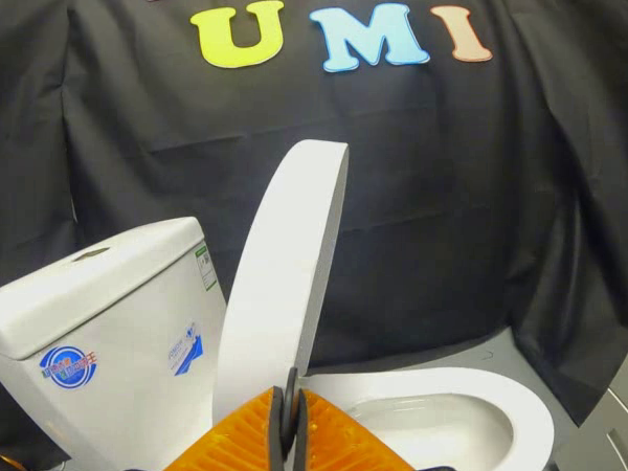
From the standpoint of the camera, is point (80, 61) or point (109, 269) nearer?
point (109, 269)

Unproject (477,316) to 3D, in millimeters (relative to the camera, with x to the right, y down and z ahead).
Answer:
(649, 360, 1179)

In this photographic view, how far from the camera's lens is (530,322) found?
1.051 m

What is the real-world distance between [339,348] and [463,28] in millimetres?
1438

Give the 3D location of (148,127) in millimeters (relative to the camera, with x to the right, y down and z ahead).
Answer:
(-554, -424, 984)

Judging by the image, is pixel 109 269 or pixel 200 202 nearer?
pixel 109 269

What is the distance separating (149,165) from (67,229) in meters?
0.400

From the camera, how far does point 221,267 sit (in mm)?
1124

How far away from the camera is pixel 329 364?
3.965ft

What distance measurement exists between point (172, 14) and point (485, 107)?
119.4 centimetres

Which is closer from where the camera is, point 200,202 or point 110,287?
point 110,287

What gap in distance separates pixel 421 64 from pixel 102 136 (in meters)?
1.136

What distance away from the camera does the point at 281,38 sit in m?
0.951

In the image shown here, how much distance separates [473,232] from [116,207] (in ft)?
4.050

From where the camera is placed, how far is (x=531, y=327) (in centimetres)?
104.5

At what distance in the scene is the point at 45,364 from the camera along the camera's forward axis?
0.626 ft

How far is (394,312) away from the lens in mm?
1157

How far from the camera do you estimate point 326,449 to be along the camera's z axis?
3.56 inches

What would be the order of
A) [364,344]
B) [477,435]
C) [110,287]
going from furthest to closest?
[364,344] → [477,435] → [110,287]

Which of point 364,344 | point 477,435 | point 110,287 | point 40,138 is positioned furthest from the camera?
point 364,344

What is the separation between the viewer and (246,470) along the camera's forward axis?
76 millimetres

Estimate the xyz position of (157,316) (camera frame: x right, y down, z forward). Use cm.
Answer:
(-18.7, 11.2, 36.4)

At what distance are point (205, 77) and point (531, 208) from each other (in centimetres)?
122.5
